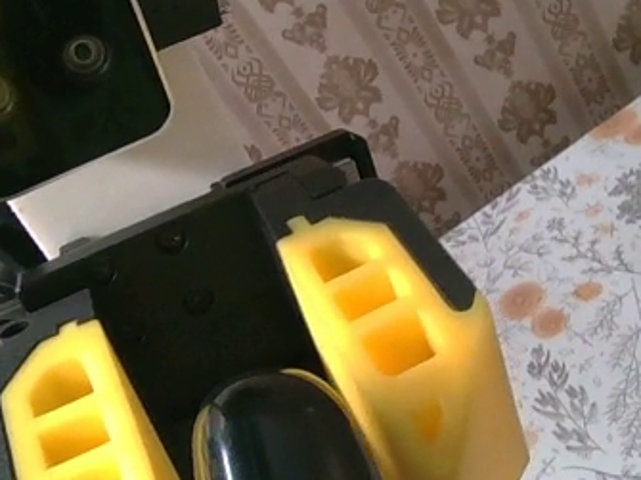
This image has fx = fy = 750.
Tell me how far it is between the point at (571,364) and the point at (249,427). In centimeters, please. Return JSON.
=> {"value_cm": 50.2}
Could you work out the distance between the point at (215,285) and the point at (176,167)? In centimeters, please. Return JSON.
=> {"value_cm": 3.0}
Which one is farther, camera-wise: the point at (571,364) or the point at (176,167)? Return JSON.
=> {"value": "point at (571,364)"}
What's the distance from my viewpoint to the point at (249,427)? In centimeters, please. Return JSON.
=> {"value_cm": 8.2}
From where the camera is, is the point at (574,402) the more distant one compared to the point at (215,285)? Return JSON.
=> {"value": true}
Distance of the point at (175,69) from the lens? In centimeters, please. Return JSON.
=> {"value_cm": 15.8}
